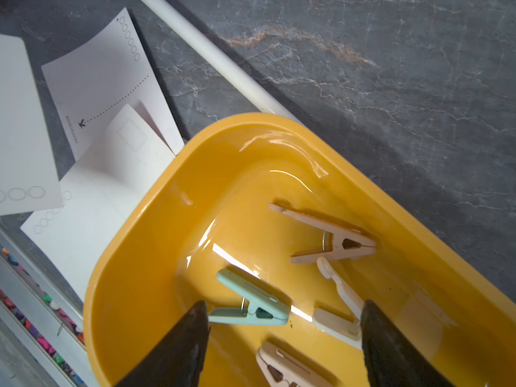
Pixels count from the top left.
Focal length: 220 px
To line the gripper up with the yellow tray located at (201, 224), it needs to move 2.5 inches to the left.
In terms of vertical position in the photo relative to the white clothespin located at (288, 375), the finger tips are further up.
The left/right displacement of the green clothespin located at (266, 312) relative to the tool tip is 0.5 inches to the left.
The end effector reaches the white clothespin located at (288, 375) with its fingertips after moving 0.1 inches to the right, 3.3 inches down and 0.7 inches forward.
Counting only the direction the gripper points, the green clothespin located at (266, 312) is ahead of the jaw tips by 1.7 inches.
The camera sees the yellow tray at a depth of 6.7 inches.
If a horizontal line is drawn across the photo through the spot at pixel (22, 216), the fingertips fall below it.
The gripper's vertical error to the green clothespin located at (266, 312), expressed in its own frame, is 2.3 inches down.
